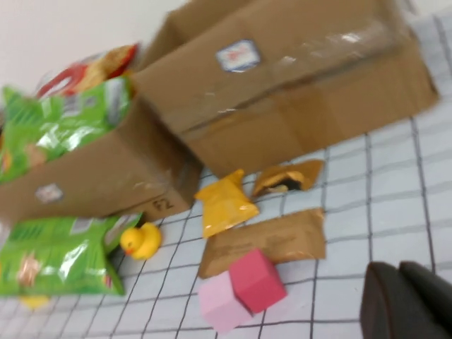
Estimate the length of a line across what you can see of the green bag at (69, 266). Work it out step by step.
Physical size ≈ 9.9 cm
Edges: (69, 217), (70, 293)
Size in pixels = √((70 - 69)² + (293 - 217)²) = 76 px
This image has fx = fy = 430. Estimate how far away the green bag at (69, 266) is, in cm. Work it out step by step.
Depth = focal length · physical size / size in pixels = 430 · 9.9 / 76 = 56.0 cm
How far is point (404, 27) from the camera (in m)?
0.39
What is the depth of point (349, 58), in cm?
41.1
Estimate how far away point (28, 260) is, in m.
0.53
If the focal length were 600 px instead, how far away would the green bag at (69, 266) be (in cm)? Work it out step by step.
Depth = focal length · physical size / size in pixels = 600 · 9.9 / 76 = 78.2 cm
